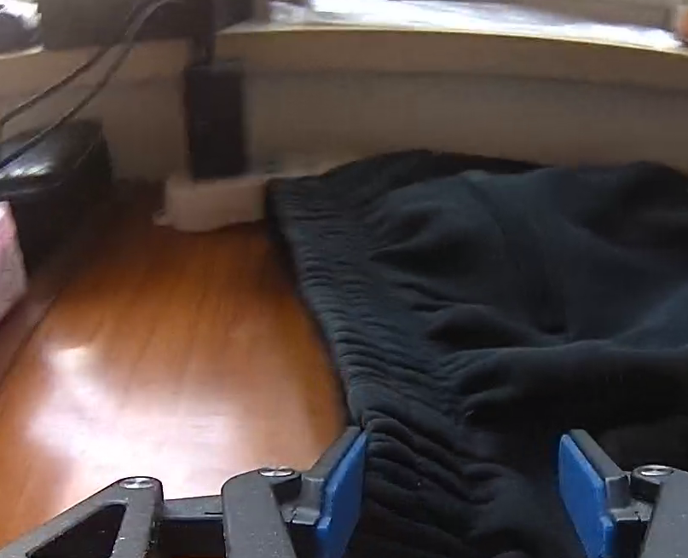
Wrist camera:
What's the camera-distance offset of pixel [251, 461] beyond pixel [78, 553]?
A: 0.25 m B: 0.08 m C: 0.14 m
-> C
What's the camera-distance offset of pixel [186, 284] beyond pixel [198, 376]?
A: 0.06 m B: 0.10 m
-> A
What's the camera-distance offset of pixel [590, 152] beyond pixel [97, 262]?
A: 0.10 m B: 0.05 m
-> A
